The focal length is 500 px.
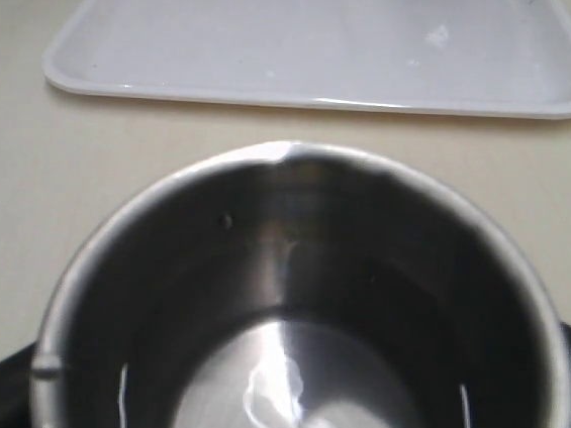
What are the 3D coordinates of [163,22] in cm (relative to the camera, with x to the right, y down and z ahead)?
(-7.0, -11.0, 28.1)

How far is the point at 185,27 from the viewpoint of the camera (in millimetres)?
279

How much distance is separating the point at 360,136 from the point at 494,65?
0.309 ft

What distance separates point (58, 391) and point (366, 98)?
18.8 centimetres

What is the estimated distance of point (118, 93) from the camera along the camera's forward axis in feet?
0.743

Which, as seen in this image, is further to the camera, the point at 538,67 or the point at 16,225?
the point at 538,67

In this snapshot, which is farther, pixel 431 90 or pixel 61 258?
pixel 431 90

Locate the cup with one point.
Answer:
(286, 271)

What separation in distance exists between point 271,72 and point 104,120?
0.086 m

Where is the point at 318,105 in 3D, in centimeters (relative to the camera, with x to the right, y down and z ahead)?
(1.5, -4.9, 22.4)

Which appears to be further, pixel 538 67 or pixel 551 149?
pixel 538 67

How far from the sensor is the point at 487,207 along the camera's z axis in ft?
0.655

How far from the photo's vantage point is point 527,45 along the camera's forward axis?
27.2 cm

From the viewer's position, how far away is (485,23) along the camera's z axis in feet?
0.943

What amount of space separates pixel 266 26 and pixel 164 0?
0.225ft

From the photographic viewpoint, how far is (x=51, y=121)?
0.734 feet

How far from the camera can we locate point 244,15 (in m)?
0.288

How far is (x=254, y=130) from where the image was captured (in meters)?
0.225
